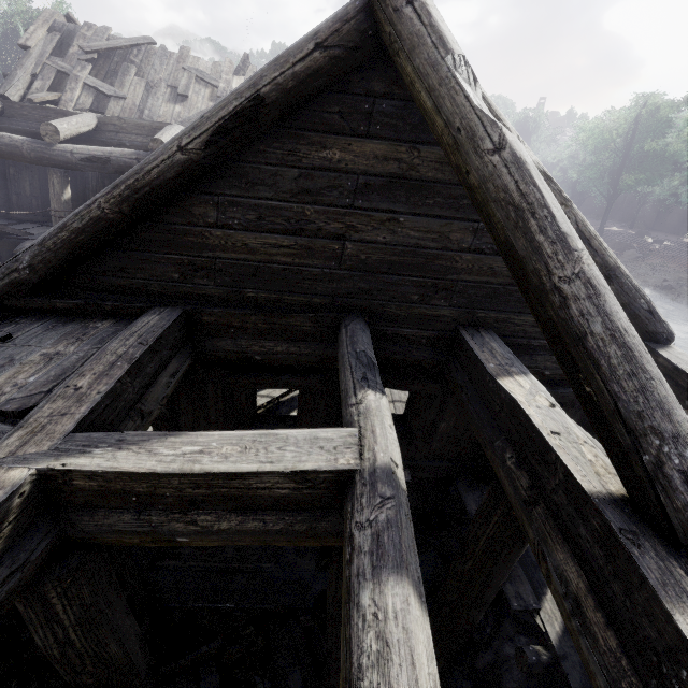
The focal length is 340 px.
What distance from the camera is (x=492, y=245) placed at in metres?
4.12

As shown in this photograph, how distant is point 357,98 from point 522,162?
201cm

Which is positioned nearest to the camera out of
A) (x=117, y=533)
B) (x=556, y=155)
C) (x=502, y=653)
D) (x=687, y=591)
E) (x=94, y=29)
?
(x=687, y=591)

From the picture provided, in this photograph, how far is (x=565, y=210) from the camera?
150 inches

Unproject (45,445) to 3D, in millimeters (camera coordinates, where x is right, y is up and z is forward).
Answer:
(-1944, -662, 2242)

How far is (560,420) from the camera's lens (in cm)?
291

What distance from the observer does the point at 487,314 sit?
14.8ft

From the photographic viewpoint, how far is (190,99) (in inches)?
460

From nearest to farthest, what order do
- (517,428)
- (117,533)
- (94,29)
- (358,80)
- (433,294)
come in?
(117,533)
(517,428)
(358,80)
(433,294)
(94,29)

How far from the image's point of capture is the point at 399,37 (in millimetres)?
2721

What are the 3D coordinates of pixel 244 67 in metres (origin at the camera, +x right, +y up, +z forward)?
(-3.74, 10.40, 12.92)

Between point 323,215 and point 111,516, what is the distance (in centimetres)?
337

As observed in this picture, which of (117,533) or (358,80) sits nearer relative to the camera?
(117,533)

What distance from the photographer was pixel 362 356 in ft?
11.6

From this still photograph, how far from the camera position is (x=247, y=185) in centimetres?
380

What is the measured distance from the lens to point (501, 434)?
3.27 meters

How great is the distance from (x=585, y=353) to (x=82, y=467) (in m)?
3.14

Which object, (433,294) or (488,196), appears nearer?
(488,196)

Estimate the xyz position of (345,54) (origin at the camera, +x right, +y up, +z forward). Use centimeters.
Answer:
(1, 263, 312)

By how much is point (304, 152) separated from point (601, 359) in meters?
3.32

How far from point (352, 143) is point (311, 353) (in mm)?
2491

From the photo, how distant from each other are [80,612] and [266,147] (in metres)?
4.41

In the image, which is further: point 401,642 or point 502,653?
point 502,653
